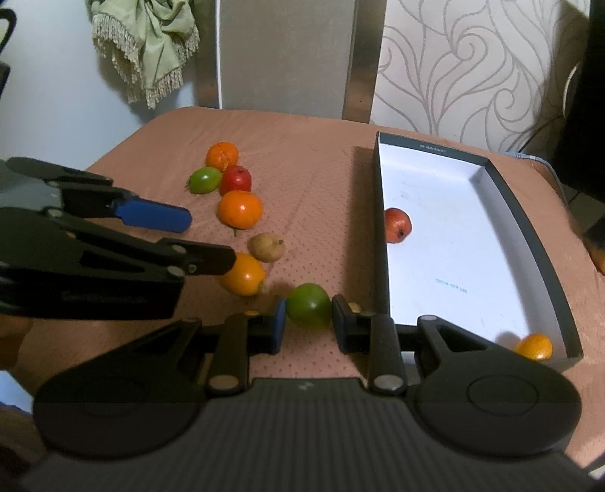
Point (300, 240) has a depth from the camera of 0.249m.
Between point (371, 93) and point (407, 128), the greater distance from the camera belongs to point (407, 128).
Judging by eye, point (502, 124) is 0.516m from the camera.
The segment joining point (291, 162) and point (502, 124) has a length of 0.542m.
The distance from the camera to point (291, 162) is 0.352m.
The real-world distance between point (479, 89) and point (300, 240) is approximately 0.565m.
